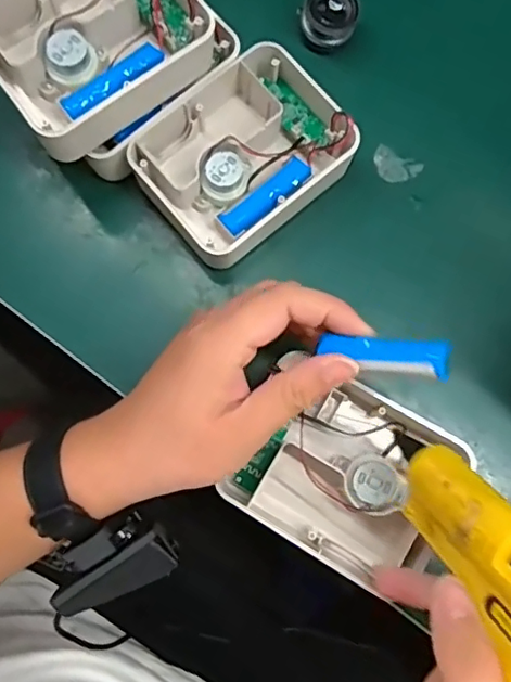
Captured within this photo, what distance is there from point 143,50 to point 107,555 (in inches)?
11.62

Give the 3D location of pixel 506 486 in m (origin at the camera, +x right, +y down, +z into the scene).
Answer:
(0.157, 0.091, 0.393)

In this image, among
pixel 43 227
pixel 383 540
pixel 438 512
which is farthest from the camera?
pixel 43 227

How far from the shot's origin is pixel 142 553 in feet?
1.093

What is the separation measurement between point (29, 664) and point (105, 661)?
5.1 centimetres

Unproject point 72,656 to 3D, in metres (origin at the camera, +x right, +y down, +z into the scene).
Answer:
(-0.125, 0.215, 0.420)

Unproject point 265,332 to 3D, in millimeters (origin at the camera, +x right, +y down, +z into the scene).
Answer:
(5, -5, 305)

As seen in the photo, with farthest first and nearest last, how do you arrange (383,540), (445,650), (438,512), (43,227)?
(43,227) > (383,540) > (438,512) > (445,650)

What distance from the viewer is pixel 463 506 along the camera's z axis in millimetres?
281

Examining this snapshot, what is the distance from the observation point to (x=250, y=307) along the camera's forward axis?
303mm

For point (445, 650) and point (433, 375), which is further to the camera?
point (433, 375)

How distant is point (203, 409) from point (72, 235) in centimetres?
19.4

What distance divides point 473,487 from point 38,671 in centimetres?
30.7

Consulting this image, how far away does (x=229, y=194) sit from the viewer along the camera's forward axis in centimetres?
39.8

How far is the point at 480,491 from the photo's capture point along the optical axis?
11.16 inches

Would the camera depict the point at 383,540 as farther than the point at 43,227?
No

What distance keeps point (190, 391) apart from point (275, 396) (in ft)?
0.141

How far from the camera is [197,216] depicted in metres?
0.413

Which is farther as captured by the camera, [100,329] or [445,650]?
[100,329]

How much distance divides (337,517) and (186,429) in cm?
13.4

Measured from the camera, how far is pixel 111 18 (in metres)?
0.367

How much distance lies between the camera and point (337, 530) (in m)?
0.386

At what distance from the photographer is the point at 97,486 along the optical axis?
316mm
